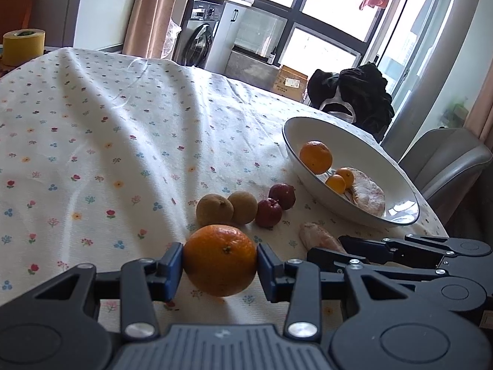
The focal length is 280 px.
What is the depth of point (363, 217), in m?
0.240
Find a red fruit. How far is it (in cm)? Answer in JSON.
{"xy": [269, 216], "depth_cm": 22.5}
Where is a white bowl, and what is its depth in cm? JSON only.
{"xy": [349, 150], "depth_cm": 38.3}
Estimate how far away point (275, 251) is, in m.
0.215
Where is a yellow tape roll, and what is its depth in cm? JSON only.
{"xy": [24, 44], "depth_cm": 32.3}
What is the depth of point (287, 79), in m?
2.346
